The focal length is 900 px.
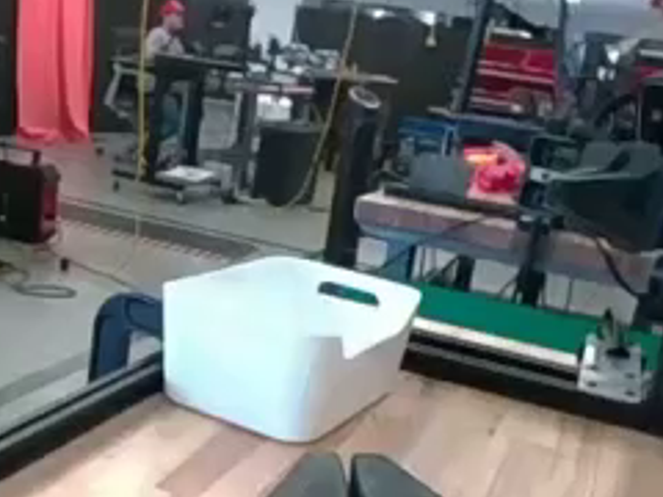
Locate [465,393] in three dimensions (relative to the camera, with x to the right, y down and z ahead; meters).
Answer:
(0.110, 0.122, 0.746)

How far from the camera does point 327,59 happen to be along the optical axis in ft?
17.30

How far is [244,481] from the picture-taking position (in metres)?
0.53

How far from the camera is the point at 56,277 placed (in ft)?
13.14

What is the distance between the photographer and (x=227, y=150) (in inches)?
219.59

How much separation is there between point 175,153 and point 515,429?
5020 millimetres

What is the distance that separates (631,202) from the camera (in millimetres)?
570

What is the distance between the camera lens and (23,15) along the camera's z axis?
5.03m

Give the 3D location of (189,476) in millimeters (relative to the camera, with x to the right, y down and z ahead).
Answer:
(-85, 136, 521)

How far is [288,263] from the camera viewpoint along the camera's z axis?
767 mm

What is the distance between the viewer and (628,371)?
31.84 inches

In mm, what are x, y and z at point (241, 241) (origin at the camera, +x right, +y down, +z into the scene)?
(-482, -29, 4761)

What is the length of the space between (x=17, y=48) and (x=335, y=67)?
1788 mm

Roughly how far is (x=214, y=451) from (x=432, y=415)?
198 millimetres

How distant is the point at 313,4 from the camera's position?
208.16 inches
